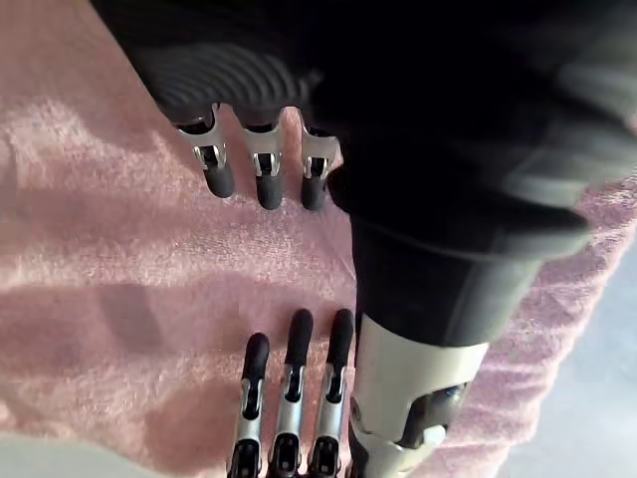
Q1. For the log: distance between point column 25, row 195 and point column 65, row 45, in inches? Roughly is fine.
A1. about 3 in

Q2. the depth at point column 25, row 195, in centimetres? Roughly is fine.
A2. about 16 cm

